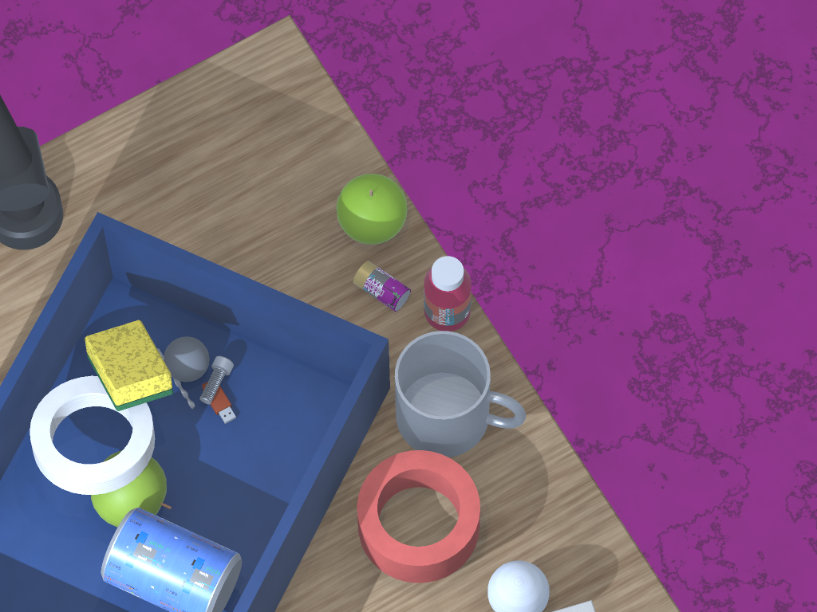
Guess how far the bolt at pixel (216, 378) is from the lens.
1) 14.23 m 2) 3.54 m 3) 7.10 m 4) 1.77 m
2)
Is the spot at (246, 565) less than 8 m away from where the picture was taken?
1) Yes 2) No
1)
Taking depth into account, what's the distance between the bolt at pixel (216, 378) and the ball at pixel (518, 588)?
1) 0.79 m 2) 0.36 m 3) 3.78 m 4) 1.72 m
2)
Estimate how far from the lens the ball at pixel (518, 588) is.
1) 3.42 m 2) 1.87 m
1)
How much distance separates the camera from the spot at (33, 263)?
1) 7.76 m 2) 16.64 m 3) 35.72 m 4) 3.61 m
4)
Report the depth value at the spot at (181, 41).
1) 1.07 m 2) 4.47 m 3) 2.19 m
2)
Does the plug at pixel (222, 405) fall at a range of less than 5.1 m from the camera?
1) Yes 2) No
1)
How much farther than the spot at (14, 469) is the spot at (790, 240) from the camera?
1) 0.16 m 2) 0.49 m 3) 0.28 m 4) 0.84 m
4)
